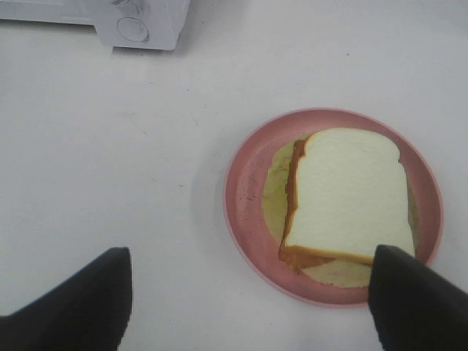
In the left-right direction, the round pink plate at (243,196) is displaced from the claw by 0.2 cm to the left.
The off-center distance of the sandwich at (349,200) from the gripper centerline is 9.2 cm to the right.
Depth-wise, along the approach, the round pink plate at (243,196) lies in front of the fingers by 26.5 cm.
